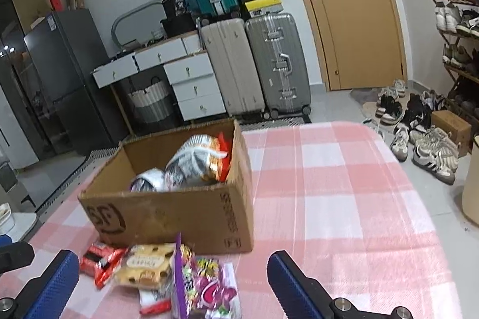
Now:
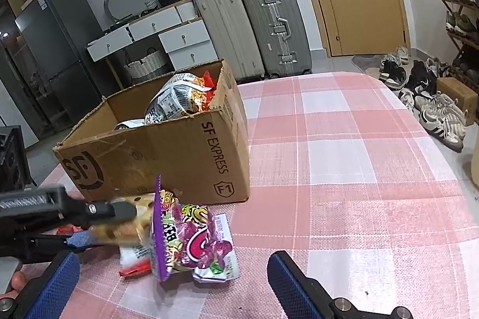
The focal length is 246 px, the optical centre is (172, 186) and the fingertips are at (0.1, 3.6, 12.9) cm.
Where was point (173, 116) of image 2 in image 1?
[192, 180]
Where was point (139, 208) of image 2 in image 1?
[157, 258]
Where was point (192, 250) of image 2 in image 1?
[205, 297]
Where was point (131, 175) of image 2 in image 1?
[151, 226]
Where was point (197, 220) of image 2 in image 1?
[210, 273]
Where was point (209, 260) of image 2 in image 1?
[218, 304]
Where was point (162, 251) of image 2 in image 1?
[183, 299]
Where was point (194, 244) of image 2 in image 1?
[207, 292]
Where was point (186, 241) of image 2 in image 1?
[201, 290]
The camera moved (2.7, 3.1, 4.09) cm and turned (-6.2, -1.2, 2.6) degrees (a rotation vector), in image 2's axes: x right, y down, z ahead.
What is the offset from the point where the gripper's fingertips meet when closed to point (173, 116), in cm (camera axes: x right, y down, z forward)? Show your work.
In image 1: (192, 180)
Lens distortion: too large to triangulate
Estimated depth ≈ 25.5 cm
Right of the camera ≈ 0.0 cm
Down from the camera ≈ -7.5 cm
Offset = (right, down, depth) - fingertips = (0.0, -7.5, 25.5) - (0.1, 3.6, 12.9) = (-0.1, -11.1, 12.6) cm
Between the fingers? no
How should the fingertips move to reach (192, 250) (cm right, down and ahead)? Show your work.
In image 1: (205, 297)
Lens distortion: too large to triangulate
Estimated depth ≈ 17.8 cm
Right of the camera = (x - centre x) · depth / focal length = (192 - 172) · 17.8 / 246 = 1.4 cm
Down from the camera = (y - centre y) · depth / focal length = (250 - 186) · 17.8 / 246 = 4.6 cm
Offset = (right, down, depth) - fingertips = (1.4, 4.6, 17.8) - (0.1, 3.6, 12.9) = (1.3, 1.0, 4.9) cm
Between the fingers? no
